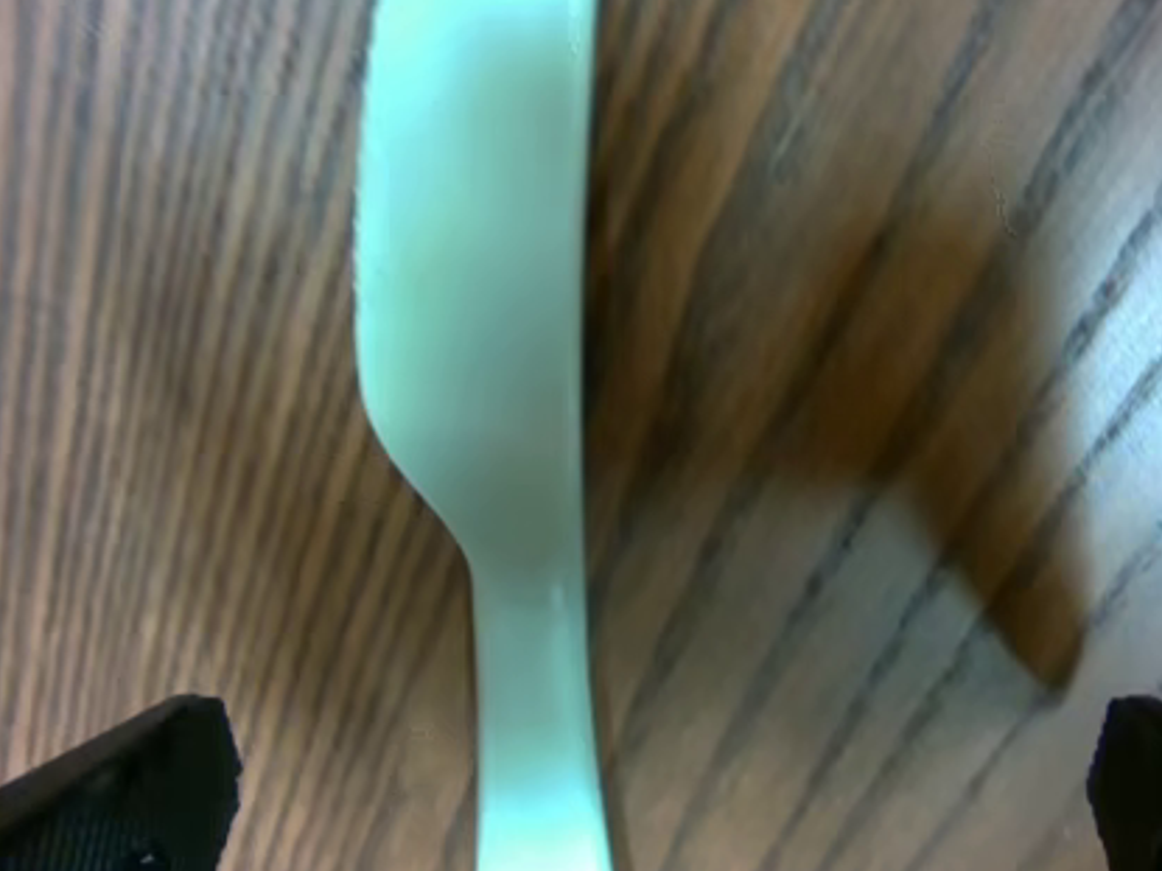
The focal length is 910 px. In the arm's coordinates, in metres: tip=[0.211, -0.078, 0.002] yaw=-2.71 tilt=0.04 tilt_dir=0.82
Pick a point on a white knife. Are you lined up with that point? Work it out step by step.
White knife: pixel (474, 121)
Going straight down, the gripper lands at: (653, 664)
Offset right in the image ≈ -0.017 m
Offset up in the image ≈ 0.061 m
Image right, in the arm's axes = (cos(yaw), sin(yaw)) = (cos(-2.71), sin(-2.71)) = (-0.908, -0.418)
Image up, in the arm's axes = (-sin(yaw), cos(yaw)) = (0.418, -0.908)
Move = offset right × image right + offset up × image up = -0.017 × (-0.908, -0.418) + 0.061 × (0.418, -0.908) = (0.041, -0.048) m
New position = tip + move = (0.211, -0.078) + (0.041, -0.048) = (0.252, -0.126) m
Distance to move = √(0.041² + (-0.048)²) = 0.063 m
Lined up (within 0.02 m)? 0.063 ≥ 0.02, so no
